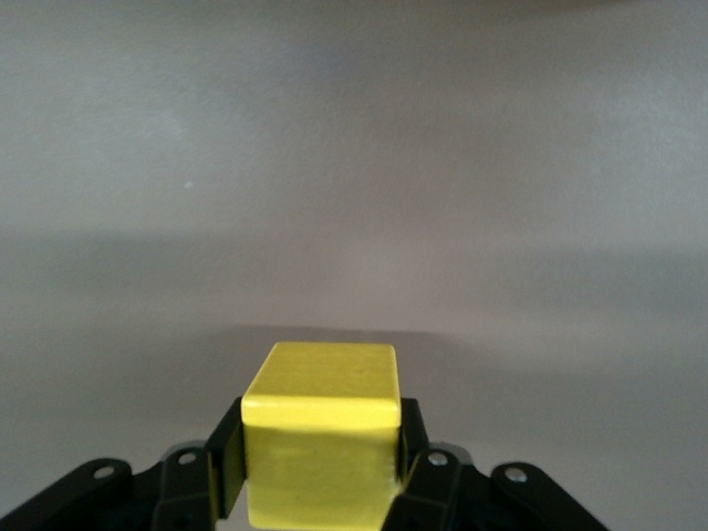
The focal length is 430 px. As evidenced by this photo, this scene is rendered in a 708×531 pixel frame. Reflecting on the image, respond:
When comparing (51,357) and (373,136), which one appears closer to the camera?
(373,136)

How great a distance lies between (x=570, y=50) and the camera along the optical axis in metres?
0.195

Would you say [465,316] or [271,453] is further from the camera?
[465,316]

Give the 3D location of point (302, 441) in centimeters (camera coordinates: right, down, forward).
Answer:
(-1.7, 5.5, 13.5)

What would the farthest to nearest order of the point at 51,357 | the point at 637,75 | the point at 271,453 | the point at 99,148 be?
the point at 51,357, the point at 99,148, the point at 637,75, the point at 271,453

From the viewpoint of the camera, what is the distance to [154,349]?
234 millimetres

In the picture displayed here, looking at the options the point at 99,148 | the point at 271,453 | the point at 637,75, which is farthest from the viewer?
the point at 99,148

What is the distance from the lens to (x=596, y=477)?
0.230 metres

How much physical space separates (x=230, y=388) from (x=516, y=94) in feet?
0.688

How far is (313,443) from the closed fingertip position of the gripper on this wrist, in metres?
0.029

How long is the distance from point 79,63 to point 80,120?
27mm

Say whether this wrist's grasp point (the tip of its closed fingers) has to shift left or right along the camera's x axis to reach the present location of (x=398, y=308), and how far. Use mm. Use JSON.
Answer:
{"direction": "right", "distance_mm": 32}

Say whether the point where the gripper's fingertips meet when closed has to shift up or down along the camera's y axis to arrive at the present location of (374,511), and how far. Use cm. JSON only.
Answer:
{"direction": "down", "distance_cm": 2.1}

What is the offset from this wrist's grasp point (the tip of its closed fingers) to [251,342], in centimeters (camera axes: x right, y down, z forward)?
(-4.6, -1.9, 6.6)

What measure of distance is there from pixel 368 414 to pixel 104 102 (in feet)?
0.655

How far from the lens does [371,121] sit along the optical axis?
206 mm

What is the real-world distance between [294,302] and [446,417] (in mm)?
102

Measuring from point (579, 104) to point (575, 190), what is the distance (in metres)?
0.040

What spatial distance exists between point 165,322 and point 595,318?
22.5 cm

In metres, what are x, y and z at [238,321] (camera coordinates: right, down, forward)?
(-0.063, 0.029, 0.228)

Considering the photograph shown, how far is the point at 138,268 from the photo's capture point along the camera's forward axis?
0.226m

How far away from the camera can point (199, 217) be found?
0.220 meters

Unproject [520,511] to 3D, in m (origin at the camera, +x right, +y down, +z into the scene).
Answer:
(0.037, 0.055, 0.095)

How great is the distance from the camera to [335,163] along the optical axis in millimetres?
211

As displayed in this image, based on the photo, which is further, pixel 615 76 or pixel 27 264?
pixel 27 264

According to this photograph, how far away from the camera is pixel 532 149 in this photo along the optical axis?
204mm

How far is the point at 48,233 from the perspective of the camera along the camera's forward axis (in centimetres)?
22.6
